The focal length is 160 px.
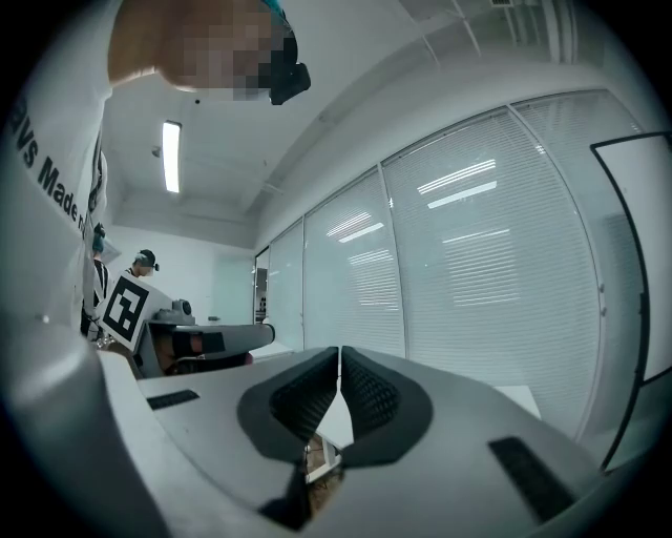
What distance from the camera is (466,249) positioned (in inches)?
27.33

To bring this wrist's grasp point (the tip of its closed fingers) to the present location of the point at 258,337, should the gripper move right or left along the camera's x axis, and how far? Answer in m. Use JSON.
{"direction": "left", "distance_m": 0.067}

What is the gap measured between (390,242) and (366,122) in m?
1.373

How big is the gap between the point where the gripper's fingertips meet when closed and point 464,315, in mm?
883

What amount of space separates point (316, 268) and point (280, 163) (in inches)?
80.51

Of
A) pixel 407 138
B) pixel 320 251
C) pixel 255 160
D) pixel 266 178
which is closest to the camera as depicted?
pixel 407 138

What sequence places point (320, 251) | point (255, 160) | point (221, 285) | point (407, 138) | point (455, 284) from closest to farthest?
point (455, 284)
point (407, 138)
point (320, 251)
point (255, 160)
point (221, 285)

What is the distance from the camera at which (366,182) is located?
1259mm

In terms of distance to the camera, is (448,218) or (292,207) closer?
(448,218)

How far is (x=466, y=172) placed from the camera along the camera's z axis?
2.282 feet

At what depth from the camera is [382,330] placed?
3.247 feet

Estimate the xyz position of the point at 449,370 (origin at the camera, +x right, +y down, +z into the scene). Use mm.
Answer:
(602, 551, 652)

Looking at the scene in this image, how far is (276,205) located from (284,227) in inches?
28.75

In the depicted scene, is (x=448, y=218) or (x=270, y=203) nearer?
(x=448, y=218)

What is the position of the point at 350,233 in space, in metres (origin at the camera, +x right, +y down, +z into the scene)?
(0.111, -0.284, 1.325)

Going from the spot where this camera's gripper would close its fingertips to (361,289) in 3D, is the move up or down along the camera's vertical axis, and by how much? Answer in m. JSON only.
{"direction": "down", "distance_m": 0.112}

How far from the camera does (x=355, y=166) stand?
134.7 cm

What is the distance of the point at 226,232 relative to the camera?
2.987 m

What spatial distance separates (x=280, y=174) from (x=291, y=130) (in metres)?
1.008

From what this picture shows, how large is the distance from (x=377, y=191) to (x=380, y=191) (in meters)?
0.031

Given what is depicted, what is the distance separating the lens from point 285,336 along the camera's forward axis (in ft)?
6.192

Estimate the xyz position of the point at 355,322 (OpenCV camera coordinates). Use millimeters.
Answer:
(138, 415, 1157)

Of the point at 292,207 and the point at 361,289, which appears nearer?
the point at 361,289

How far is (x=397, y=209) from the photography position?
40.63 inches

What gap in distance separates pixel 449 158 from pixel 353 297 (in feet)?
3.920

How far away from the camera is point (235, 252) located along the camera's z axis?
304.3 centimetres

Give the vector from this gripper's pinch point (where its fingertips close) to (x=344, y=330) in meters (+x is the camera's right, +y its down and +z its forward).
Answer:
(0.070, 0.453, 1.109)
